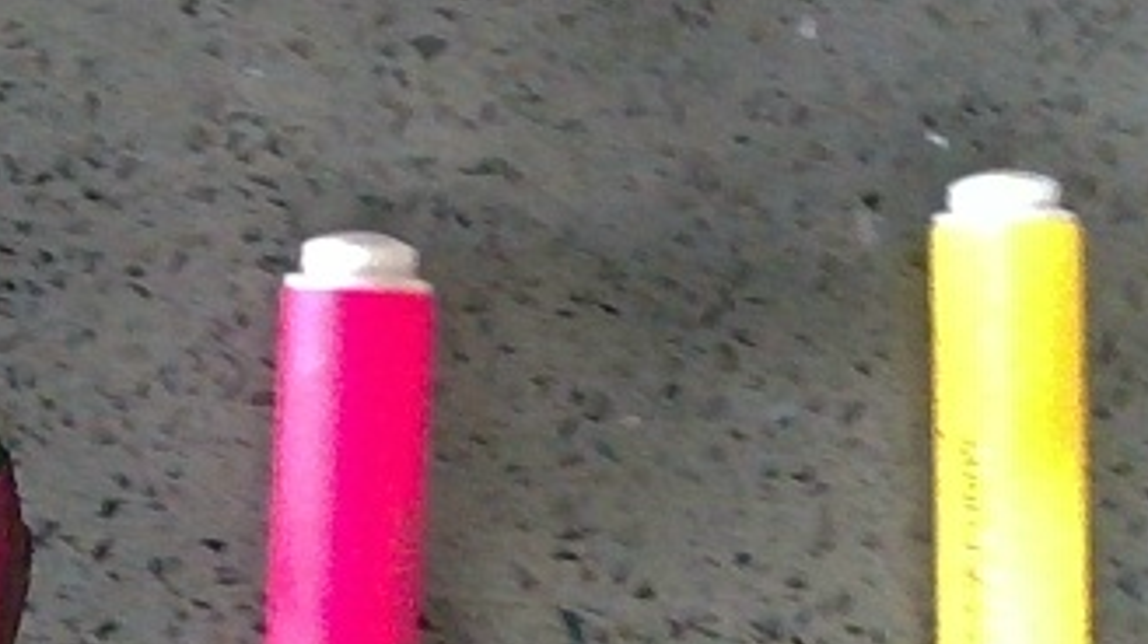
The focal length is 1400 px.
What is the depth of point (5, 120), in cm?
15.4
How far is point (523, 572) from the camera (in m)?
0.152
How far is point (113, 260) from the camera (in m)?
0.153
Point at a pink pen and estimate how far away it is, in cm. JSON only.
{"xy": [355, 309], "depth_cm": 14.1}
